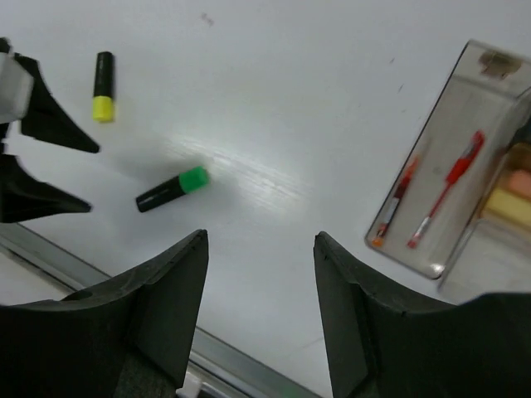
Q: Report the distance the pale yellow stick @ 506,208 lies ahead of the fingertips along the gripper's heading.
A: approx. 5.0 inches
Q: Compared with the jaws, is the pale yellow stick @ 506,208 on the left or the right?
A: right
